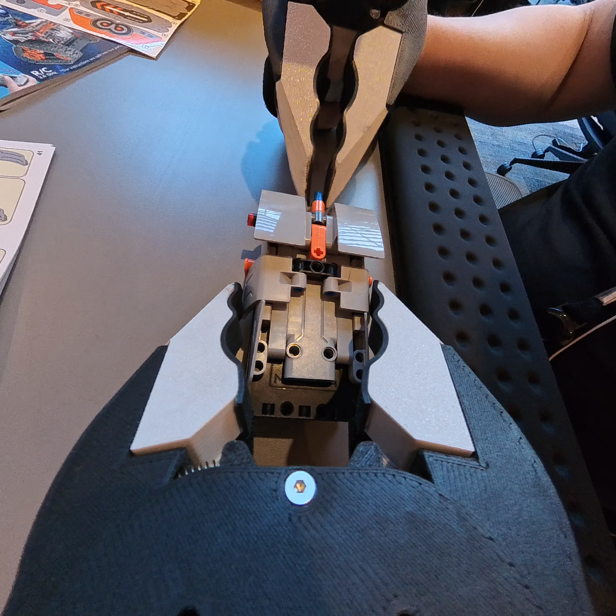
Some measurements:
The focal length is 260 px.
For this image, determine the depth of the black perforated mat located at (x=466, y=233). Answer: roughly 202 mm
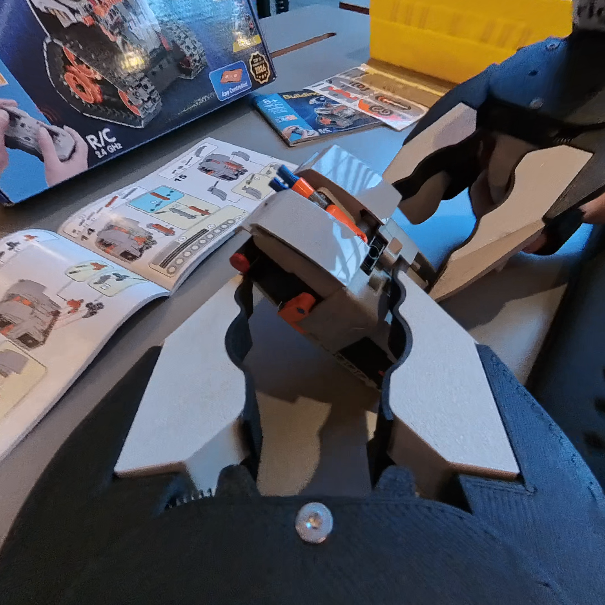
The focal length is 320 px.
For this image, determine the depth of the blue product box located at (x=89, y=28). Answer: roughly 268 mm
